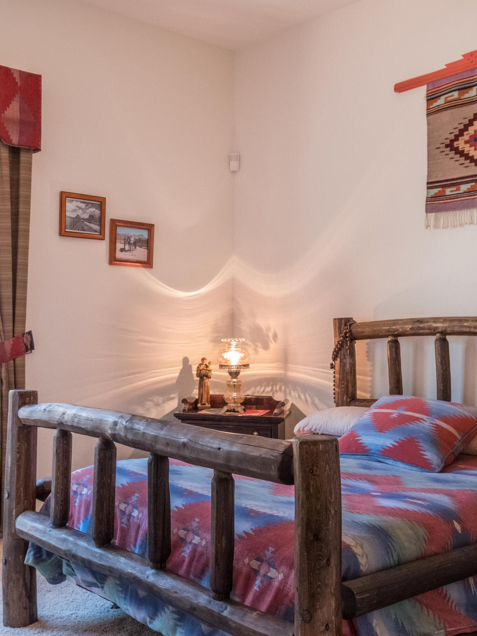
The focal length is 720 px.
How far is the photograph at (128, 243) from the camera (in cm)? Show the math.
Edges: (131, 221), (131, 266)
Physical span ≈ 27.7 cm
Span in pixels = 266 - 221 = 45 px
Depth = focal length × physical span / span in pixels = 720 × 27.7 / 45 = 443.2 cm
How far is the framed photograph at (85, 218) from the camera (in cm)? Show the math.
Edges: (82, 194), (82, 237)
Physical span ≈ 25.5 cm
Span in pixels = 237 - 194 = 43 px
Depth = focal length × physical span / span in pixels = 720 × 25.5 / 43 = 427.0 cm
